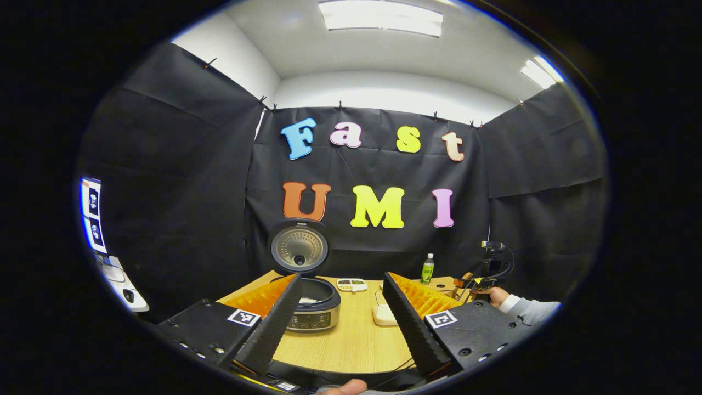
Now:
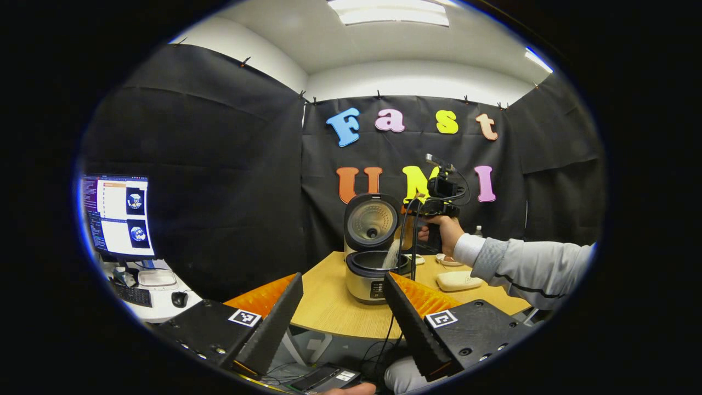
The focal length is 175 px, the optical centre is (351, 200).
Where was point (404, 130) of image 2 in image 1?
[360, 146]
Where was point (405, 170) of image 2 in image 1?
[355, 189]
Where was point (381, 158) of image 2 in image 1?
[331, 175]
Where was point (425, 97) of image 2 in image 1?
[389, 112]
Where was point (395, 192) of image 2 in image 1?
[341, 214]
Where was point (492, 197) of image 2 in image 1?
[450, 223]
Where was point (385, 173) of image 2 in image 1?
[334, 191]
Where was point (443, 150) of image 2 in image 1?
[400, 170]
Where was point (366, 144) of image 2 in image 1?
[317, 158]
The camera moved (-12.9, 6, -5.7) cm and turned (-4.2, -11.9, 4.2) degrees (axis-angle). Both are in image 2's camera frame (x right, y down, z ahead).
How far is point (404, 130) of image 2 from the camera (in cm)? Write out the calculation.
In image 1: (360, 146)
Lens distortion: too large to triangulate
Estimated depth ≈ 113.1 cm
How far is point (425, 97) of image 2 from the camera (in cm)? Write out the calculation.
In image 1: (389, 112)
Lens distortion: too large to triangulate
Estimated depth ≈ 108.1 cm
